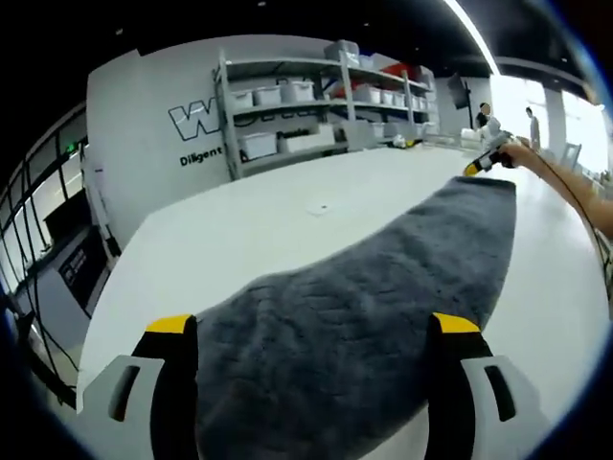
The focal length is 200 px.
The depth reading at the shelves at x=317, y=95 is 2.61 meters.
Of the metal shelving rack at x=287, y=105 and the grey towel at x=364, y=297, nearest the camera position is the grey towel.
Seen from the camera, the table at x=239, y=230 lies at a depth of 0.36 meters.
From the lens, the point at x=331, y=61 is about 1.89 meters away.
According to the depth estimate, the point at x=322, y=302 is 0.17 meters from the camera.
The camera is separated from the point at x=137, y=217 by 1.73 meters.
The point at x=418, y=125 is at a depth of 3.05 meters.
